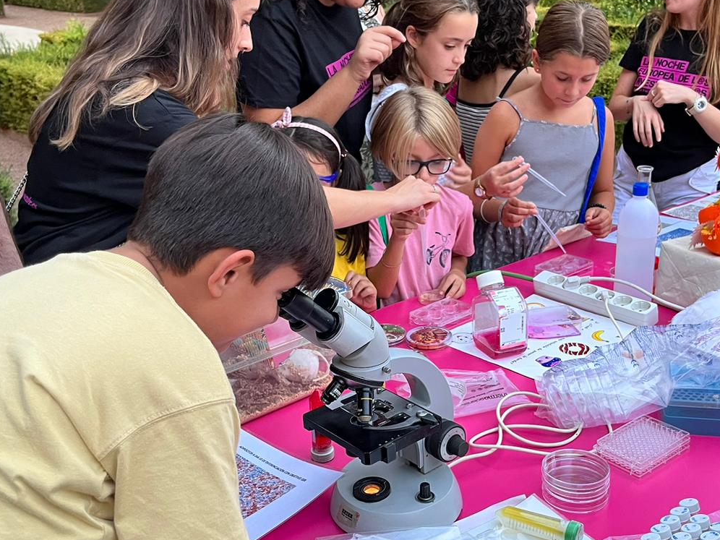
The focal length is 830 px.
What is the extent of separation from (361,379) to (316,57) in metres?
1.65

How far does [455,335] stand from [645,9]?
35.4 ft

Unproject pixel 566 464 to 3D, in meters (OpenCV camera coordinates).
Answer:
(0.39, 0.37, 1.56)

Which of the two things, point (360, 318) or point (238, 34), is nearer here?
point (360, 318)

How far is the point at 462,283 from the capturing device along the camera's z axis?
2.57 meters

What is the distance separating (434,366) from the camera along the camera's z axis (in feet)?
5.22

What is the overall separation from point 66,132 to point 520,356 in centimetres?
119

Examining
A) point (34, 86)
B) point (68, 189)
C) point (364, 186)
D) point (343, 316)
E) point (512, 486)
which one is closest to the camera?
point (343, 316)

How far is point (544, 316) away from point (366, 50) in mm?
976

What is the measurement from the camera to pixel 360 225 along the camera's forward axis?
2506 mm

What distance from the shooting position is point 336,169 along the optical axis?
2428 mm

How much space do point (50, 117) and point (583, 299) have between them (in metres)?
1.45

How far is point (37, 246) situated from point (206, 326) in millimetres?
1060

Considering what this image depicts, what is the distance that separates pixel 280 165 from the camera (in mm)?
1134

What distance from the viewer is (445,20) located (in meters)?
2.89

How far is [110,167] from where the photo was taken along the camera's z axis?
1885mm

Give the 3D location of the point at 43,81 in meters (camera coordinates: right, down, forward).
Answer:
(-2.86, -1.70, 7.69)

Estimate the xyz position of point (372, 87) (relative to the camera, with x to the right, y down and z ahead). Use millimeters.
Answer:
(48, -668, 3078)

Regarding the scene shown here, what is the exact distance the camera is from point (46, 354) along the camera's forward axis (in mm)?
931

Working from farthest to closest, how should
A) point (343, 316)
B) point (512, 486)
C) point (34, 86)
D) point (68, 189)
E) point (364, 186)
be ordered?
point (34, 86), point (364, 186), point (68, 189), point (512, 486), point (343, 316)

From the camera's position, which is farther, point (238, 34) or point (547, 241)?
point (547, 241)

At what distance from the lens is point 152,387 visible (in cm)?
95

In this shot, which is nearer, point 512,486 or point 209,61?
point 512,486
